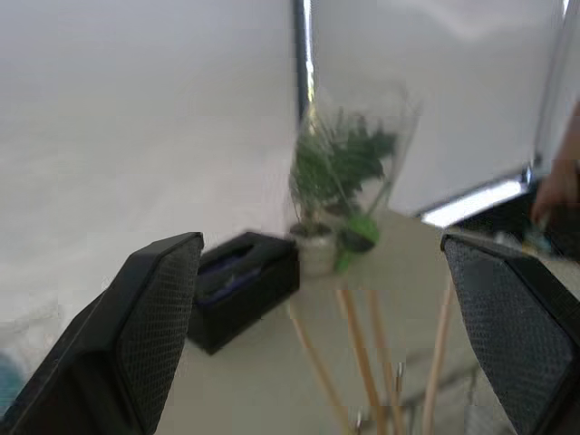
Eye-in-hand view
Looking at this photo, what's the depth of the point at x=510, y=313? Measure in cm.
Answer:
7.3 cm or so.
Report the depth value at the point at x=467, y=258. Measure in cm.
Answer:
Roughly 9.1 cm.
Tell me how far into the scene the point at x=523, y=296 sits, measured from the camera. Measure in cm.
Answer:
I'd estimate 6.9 cm.
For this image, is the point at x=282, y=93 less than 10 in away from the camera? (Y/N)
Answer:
N
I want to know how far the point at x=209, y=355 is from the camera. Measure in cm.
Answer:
About 50.6 cm.
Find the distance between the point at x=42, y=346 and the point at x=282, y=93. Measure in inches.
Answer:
It's about 25.5 in.
